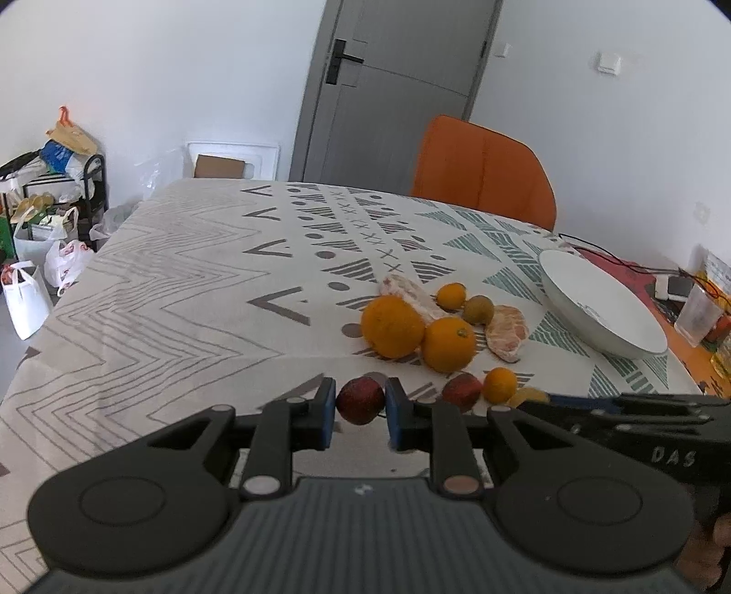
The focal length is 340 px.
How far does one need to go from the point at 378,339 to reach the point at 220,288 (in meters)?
0.124

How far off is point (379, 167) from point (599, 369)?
160.5 centimetres

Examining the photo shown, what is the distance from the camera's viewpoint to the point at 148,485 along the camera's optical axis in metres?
0.051

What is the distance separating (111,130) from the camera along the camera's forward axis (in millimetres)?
1152

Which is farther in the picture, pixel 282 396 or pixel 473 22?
pixel 473 22

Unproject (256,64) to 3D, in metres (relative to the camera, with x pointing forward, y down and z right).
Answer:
(1.205, -1.098, -0.485)

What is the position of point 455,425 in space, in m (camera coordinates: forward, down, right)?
(0.086, 0.032, 0.025)

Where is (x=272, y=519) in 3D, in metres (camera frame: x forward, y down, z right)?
(0.049, 0.037, -0.016)

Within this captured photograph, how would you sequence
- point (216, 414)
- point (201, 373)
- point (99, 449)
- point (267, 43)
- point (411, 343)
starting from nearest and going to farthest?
point (216, 414), point (99, 449), point (201, 373), point (411, 343), point (267, 43)

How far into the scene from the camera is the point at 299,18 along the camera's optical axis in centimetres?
110.9

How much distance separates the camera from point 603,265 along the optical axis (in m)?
0.590

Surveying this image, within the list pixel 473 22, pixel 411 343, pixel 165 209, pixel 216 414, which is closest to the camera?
pixel 216 414

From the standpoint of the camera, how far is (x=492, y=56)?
1.335 m

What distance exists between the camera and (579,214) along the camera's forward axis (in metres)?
1.009

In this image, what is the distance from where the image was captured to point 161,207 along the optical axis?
336 millimetres

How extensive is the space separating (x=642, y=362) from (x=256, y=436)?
43.5cm

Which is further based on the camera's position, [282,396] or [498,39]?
[498,39]

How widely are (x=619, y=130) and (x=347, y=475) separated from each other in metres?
1.262

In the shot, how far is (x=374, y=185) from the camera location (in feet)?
5.637

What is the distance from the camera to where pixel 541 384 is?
238 mm

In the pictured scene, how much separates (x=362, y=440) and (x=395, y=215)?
0.336 m

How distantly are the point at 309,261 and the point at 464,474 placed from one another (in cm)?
25.5
